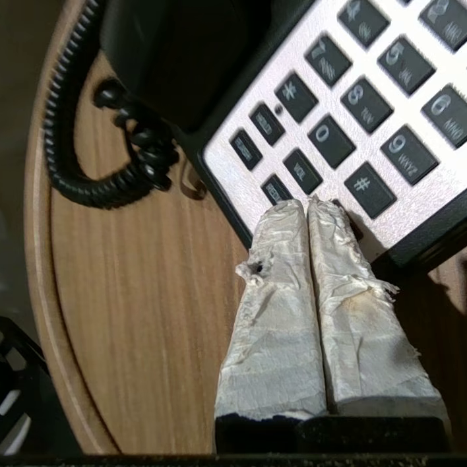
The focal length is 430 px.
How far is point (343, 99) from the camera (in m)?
0.129
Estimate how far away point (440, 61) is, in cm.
11.3
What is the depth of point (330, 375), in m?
0.077
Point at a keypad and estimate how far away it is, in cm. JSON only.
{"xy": [372, 105], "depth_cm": 12.4}
